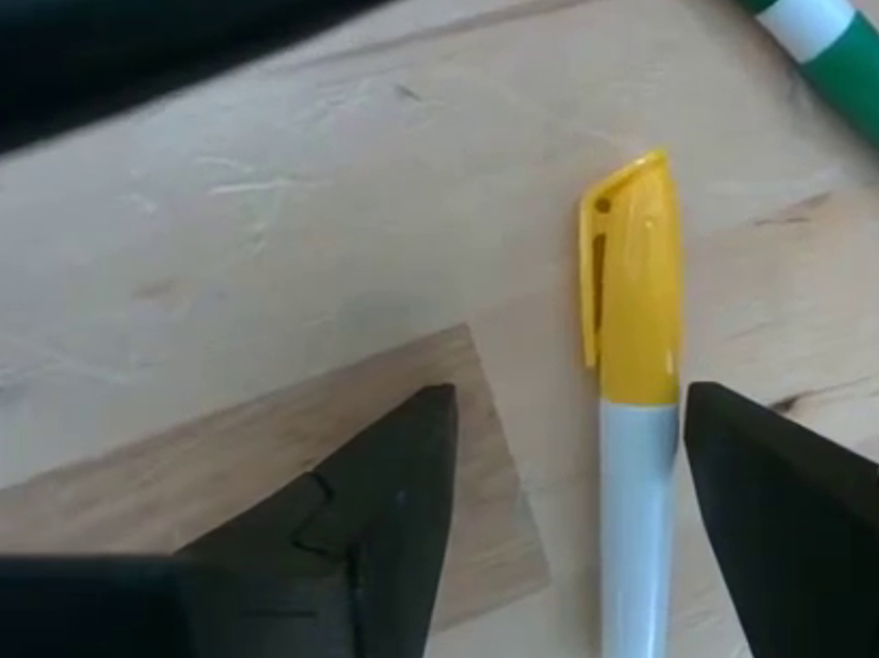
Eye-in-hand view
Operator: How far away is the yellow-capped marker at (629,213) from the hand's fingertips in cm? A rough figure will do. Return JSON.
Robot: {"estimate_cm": 4}
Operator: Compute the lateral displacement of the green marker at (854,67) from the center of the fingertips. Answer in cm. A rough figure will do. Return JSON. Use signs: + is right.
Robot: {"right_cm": 3}
